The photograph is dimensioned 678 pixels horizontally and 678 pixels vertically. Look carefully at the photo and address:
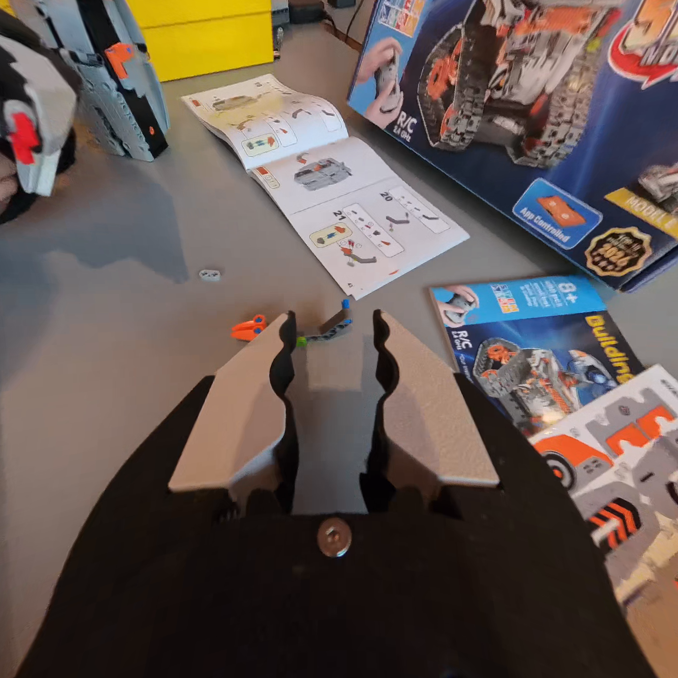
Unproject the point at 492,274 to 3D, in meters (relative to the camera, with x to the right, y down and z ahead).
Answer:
(0.125, -0.052, 0.231)

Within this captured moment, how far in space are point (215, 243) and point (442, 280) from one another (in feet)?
0.623

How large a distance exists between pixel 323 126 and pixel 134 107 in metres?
0.178

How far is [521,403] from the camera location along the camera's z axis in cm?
17.7

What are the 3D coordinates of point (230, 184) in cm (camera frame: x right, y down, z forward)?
(-10.6, -15.1, 27.7)

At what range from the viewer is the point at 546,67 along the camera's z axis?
190mm

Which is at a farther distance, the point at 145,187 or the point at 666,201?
the point at 145,187

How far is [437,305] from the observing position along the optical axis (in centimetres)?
20.9

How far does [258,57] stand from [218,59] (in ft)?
0.181

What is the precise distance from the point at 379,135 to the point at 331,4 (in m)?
0.455

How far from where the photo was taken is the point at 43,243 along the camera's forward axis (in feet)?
0.764

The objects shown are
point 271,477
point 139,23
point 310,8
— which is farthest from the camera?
point 310,8

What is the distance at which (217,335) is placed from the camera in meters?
0.198

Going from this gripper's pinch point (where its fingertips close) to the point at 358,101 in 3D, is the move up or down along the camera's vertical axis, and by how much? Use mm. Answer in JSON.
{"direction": "up", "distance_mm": 239}

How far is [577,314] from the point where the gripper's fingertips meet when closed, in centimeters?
18.4

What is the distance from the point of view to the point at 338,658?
0.038 metres

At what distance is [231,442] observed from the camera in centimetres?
7.1

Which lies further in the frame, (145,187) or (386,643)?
(145,187)

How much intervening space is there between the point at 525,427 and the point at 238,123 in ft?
1.227

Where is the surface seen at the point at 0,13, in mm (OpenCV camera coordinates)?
(-188, -180, 157)

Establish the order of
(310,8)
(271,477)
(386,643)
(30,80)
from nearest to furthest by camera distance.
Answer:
1. (386,643)
2. (271,477)
3. (30,80)
4. (310,8)

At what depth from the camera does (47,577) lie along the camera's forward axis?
0.134 metres

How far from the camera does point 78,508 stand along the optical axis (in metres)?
0.147

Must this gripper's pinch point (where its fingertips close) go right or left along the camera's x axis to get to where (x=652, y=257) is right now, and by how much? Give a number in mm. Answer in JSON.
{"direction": "right", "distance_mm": 198}

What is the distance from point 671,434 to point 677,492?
3.4 centimetres

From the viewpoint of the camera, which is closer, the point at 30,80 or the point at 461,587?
the point at 461,587

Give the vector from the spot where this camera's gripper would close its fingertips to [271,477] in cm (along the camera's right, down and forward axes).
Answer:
(-1.5, 4.8, -8.2)
